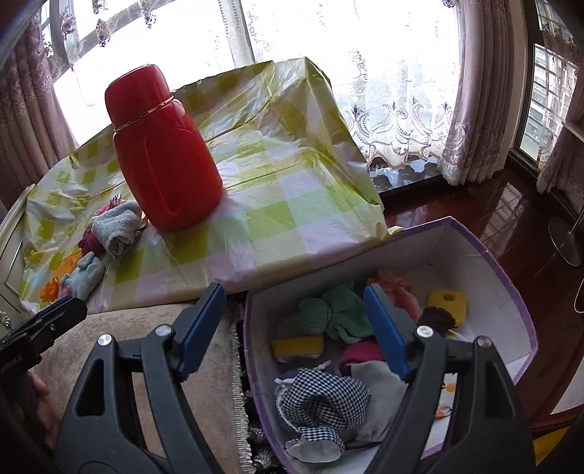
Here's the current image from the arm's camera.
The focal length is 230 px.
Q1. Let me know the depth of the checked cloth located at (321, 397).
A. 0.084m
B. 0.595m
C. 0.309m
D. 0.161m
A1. D

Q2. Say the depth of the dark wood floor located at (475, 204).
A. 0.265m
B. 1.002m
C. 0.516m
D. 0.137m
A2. B

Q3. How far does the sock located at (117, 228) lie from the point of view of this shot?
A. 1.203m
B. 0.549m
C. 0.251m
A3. C

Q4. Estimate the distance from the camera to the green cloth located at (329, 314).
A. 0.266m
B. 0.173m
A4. A

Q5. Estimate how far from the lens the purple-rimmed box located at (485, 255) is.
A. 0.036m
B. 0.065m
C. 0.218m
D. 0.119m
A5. C

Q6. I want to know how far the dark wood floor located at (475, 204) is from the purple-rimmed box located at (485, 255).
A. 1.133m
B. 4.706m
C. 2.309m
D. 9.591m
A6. A

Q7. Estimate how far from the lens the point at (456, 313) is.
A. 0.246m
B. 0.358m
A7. A

